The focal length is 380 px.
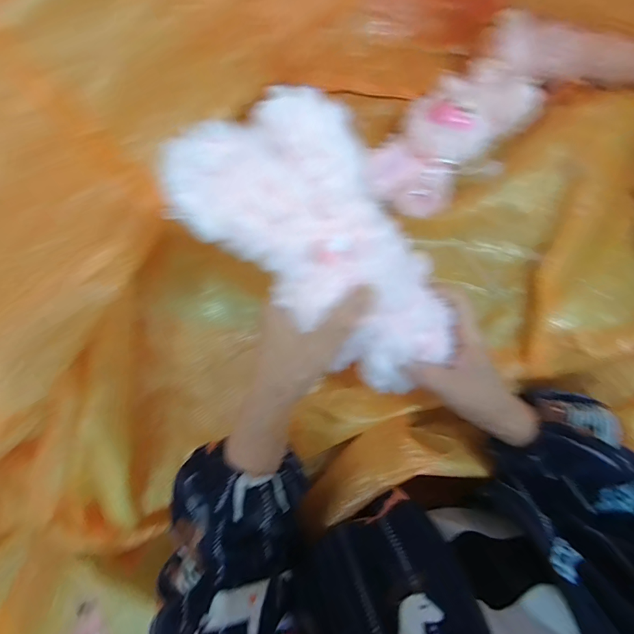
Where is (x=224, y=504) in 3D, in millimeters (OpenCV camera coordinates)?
(-65, 132, 265)

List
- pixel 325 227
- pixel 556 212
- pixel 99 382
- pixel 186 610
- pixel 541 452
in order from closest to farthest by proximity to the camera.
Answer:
pixel 325 227, pixel 186 610, pixel 541 452, pixel 99 382, pixel 556 212

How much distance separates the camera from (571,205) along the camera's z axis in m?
0.407

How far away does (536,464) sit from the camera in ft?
0.969

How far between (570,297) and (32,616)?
2.959 ft

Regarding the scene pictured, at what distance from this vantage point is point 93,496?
13.23 inches

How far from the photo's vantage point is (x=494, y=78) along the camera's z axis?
0.445 meters

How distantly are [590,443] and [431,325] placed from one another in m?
0.151

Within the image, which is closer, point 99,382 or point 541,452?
point 541,452

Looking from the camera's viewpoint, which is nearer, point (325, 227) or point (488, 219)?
point (325, 227)

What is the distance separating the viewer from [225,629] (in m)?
0.233

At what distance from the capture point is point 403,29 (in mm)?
525

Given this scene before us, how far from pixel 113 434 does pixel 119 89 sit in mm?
281

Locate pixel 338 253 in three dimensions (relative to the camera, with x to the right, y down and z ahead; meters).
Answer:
(0.013, -0.039, 0.230)

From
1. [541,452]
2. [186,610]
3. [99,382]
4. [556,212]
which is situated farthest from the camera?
[556,212]

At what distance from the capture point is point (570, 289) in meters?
0.397

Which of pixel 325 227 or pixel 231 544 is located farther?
pixel 231 544

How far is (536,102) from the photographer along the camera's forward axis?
435 millimetres

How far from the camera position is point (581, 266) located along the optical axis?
0.403 meters

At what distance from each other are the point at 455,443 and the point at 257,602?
8.16 inches

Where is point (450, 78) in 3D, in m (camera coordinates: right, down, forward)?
(0.165, -0.295, 0.464)

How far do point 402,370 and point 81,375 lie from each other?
276 mm

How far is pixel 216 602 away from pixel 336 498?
4.87 inches
